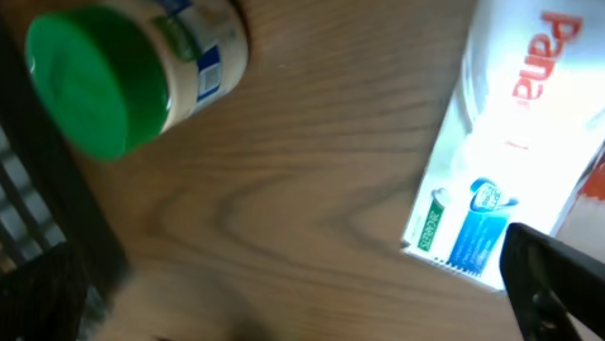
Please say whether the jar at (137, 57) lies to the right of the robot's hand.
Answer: No.
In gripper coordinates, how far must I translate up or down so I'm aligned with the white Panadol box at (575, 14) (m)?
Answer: 0.050m up.
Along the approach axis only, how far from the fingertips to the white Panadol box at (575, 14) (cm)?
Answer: 4.6cm.
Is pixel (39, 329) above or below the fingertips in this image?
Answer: Below.
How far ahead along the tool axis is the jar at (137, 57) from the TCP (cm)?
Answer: 8.6cm.
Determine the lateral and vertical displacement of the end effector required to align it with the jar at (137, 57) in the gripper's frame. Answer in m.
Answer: 0.058m to the left / 0.026m up.
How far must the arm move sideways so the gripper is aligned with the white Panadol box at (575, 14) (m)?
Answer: 0.083m to the right.
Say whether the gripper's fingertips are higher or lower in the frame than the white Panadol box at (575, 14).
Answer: Lower.
